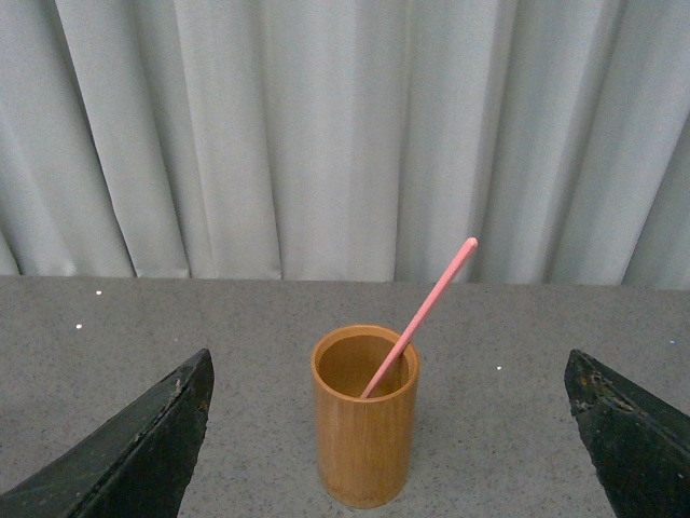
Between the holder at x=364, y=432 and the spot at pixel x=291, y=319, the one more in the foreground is the holder at x=364, y=432.
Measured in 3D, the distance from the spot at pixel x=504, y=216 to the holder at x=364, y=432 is 44.9 centimetres.
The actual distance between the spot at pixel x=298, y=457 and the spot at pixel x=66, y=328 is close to 36.5 centimetres.
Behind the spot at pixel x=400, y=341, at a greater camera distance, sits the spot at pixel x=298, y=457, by 6.8 centimetres.
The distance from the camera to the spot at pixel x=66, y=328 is 54.7 centimetres.
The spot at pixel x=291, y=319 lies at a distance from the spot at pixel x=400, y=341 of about 26.5 centimetres.
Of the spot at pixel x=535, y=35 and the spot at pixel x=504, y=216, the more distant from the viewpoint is the spot at pixel x=504, y=216.
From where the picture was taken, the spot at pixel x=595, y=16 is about 48.8 centimetres away.
